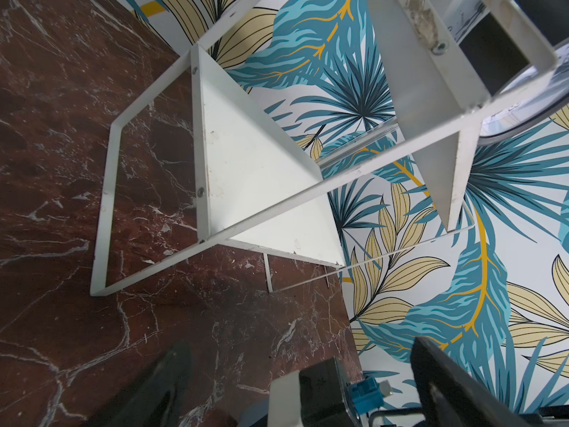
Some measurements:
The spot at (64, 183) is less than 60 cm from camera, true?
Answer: yes
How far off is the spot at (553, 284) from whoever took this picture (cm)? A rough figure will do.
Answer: It's about 55 cm away.
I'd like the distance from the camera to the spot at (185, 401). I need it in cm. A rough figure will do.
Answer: Its depth is about 28 cm.
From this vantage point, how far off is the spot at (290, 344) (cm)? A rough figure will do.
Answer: Depth: 47 cm.
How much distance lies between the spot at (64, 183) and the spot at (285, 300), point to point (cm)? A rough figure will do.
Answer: That's roughly 39 cm.
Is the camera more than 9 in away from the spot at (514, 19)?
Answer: no
